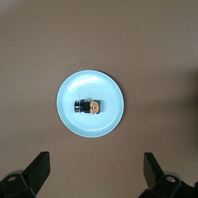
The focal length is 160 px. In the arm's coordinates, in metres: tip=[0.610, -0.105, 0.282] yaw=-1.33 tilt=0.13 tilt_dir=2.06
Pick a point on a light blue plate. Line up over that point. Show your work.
Light blue plate: pixel (109, 89)
Going straight down, the gripper lands at: (115, 111)
Error right in the picture: about -0.015 m
Error up in the picture: about 0.060 m
Picture right, in the arm's axes = (cos(yaw), sin(yaw)) = (cos(-1.33), sin(-1.33)) = (0.238, -0.971)
Picture up, in the arm's axes = (-sin(yaw), cos(yaw)) = (0.971, 0.238)
Move = error right * picture right + error up * picture up = -0.015 * (0.238, -0.971) + 0.060 * (0.971, 0.238) = (0.055, 0.029) m
Goal = tip + move = (0.610, -0.105) + (0.055, 0.029) = (0.665, -0.076) m
Length of the move = sqrt(0.055^2 + 0.029^2) = 0.062 m
Lined up already (within 0.02 m)? 0.062 >= 0.02, so no
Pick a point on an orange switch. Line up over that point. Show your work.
Orange switch: pixel (87, 106)
Going straight down, the gripper lands at: (115, 111)
Error right in the picture: about -0.072 m
Error up in the picture: about 0.016 m
Picture right, in the arm's axes = (cos(yaw), sin(yaw)) = (cos(-1.33), sin(-1.33)) = (0.238, -0.971)
Picture up, in the arm's axes = (-sin(yaw), cos(yaw)) = (0.971, 0.238)
Move = error right * picture right + error up * picture up = -0.072 * (0.238, -0.971) + 0.016 * (0.971, 0.238) = (-0.002, 0.074) m
Goal = tip + move = (0.610, -0.105) + (-0.002, 0.074) = (0.608, -0.031) m
Length of the move = sqrt((-0.002)^2 + 0.074^2) = 0.074 m
Lined up already (within 0.02 m)? 0.074 >= 0.02, so no
